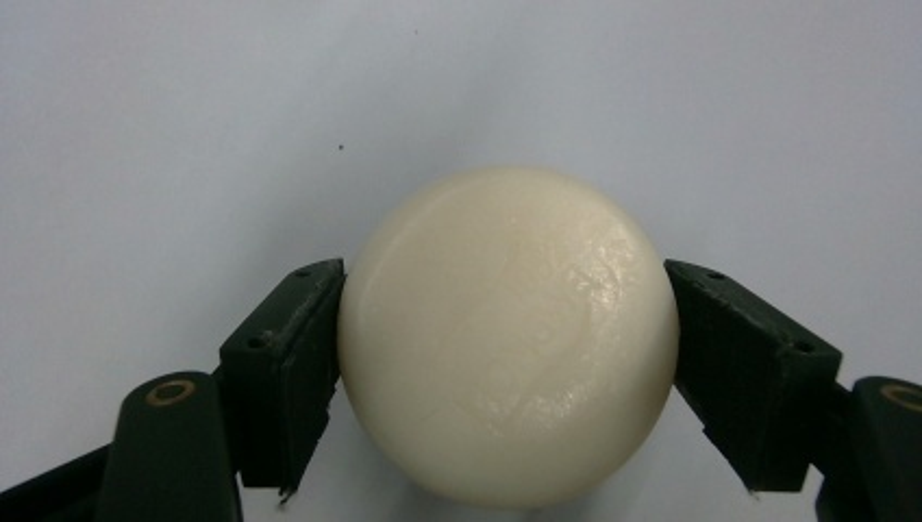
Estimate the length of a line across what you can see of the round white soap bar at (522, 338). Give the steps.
True size ≈ 5.9 cm
Edges: (340, 338), (677, 338)
Apparent size = 677 - 340 = 337 px
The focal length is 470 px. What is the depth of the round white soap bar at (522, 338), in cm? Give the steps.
Distance from the camera = focal length · true size / apparent size = 470 · 5.9 / 337 = 8.2 cm
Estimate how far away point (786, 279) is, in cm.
13.0
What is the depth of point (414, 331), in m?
0.079
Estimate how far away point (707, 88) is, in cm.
14.4
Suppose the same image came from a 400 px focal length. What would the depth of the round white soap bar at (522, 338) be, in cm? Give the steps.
Distance from the camera = focal length · true size / apparent size = 400 · 5.9 / 337 = 7.0 cm
